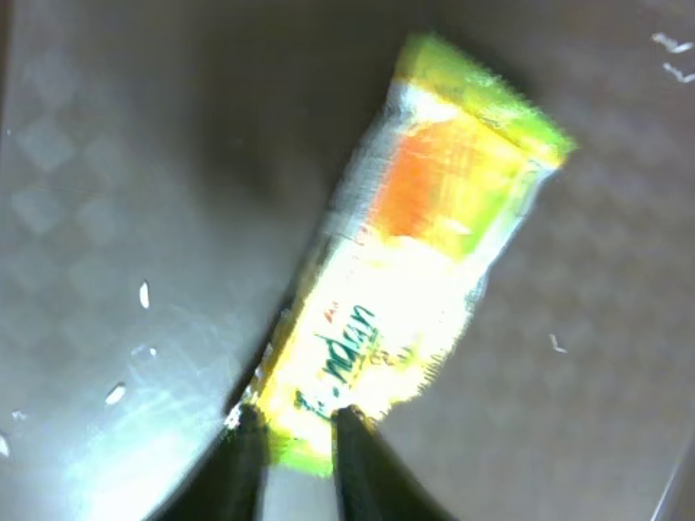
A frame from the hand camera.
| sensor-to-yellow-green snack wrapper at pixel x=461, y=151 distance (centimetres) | 12.5 |
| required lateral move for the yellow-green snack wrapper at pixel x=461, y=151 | right |
